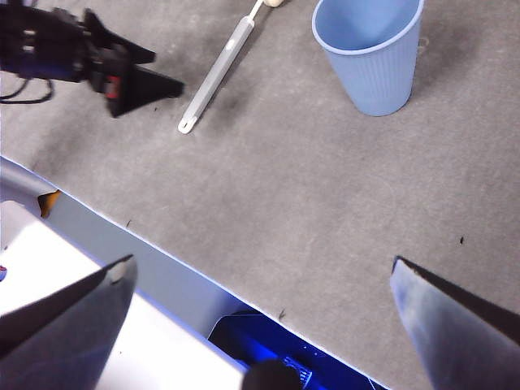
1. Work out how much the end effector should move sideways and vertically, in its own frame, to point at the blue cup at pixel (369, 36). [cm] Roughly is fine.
10 cm to the right and 8 cm up.
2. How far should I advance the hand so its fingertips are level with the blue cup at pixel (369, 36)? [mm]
About 260 mm.
